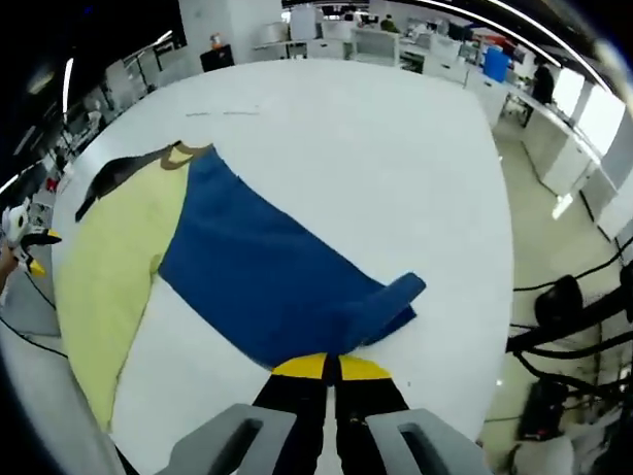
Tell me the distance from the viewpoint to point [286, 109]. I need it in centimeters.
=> Roughly 37.5 cm.
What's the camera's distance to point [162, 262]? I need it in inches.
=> Roughly 7.6 in.
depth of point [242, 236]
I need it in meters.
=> Roughly 0.202 m.
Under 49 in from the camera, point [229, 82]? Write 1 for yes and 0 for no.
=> 1
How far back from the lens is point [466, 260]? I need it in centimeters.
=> Roughly 17.7 cm.
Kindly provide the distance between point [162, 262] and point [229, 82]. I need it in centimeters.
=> Roughly 73.2 cm.
